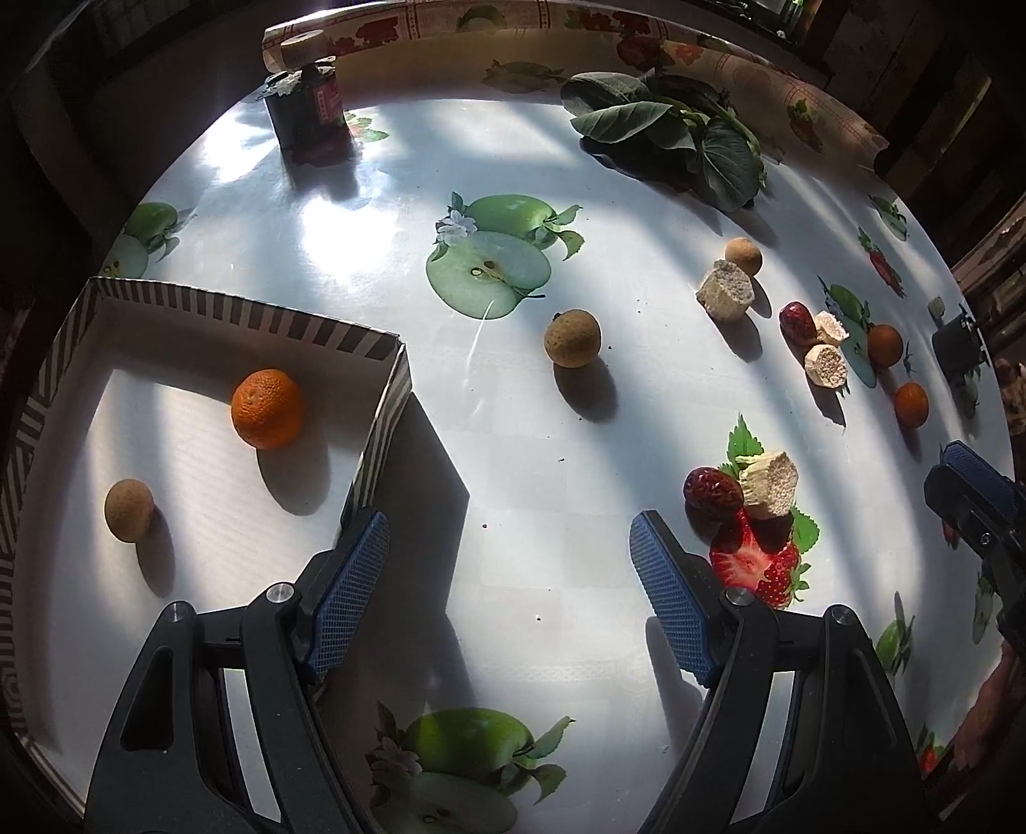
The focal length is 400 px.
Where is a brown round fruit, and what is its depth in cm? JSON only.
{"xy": [571, 337], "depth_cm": 15.1}
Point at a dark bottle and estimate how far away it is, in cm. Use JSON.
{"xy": [297, 120], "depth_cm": 19.3}
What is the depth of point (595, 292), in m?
0.184
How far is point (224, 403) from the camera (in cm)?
14.5
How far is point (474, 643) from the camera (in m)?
0.129
